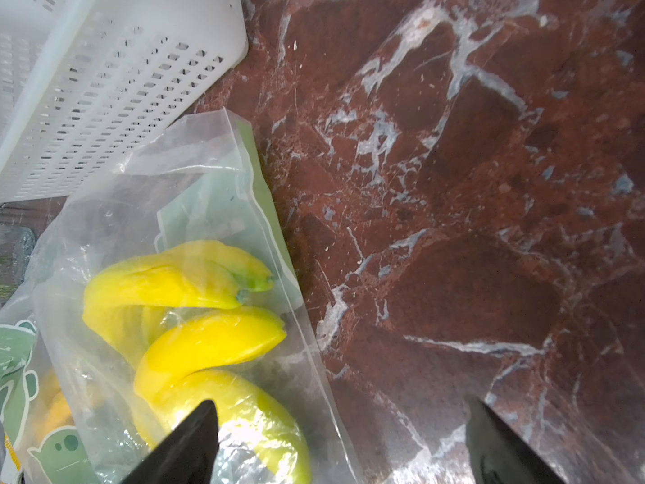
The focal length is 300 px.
How far left or right of the fingertips is the bag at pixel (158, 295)?
[A] 10.9cm to the left [B] 10.9cm to the right
A
Robot, how far forward along the gripper's pointing direction is the banana at pixel (221, 338) from your fingertips?
[A] 6.7cm [B] 17.3cm [C] 10.7cm
A
I'm the arm. In my wrist camera, how far is the white slotted basket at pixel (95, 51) above or below where I'm pointing?
[A] 10.0cm up [B] 10.0cm down
A
Does the TCP fall short of the white slotted basket after 16cm along its heading?
[A] Yes [B] No
B
How far left or right should I steer the arm to line up with the banana at pixel (221, 338)?
[A] 6.7cm to the left [B] 6.7cm to the right
A
